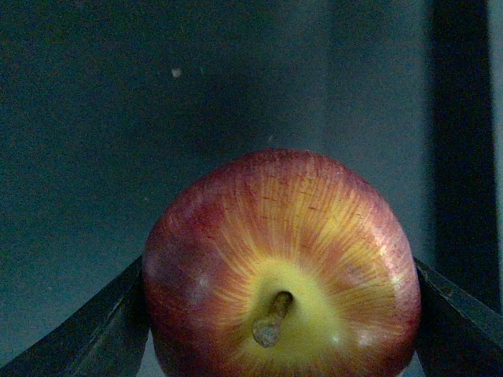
fingertips → the red apple: 3.2 cm.
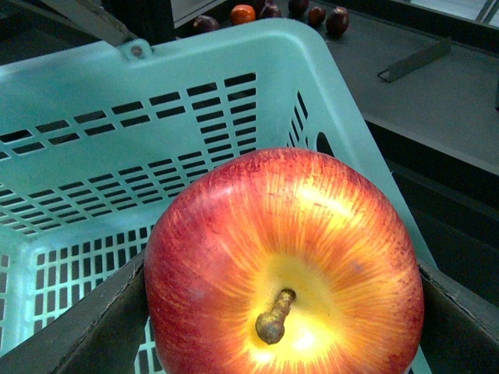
fingertips → the red apple: 3.0 cm.
